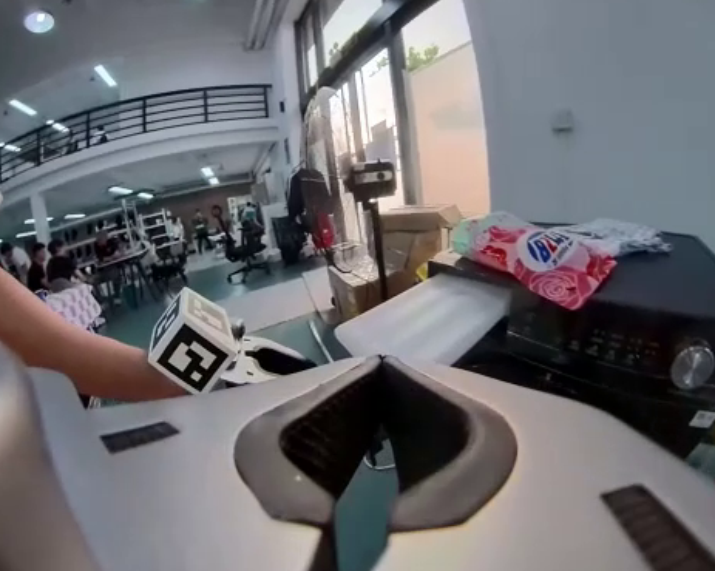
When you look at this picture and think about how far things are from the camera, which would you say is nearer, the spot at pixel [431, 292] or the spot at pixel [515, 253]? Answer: spot at pixel [515, 253]
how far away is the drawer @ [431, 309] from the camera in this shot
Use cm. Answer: 39.3
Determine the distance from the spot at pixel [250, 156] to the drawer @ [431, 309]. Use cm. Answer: 572.7
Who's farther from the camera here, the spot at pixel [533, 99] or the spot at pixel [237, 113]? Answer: spot at pixel [237, 113]
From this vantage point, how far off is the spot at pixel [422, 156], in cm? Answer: 168.4
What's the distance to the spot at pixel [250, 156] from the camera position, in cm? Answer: 460.0
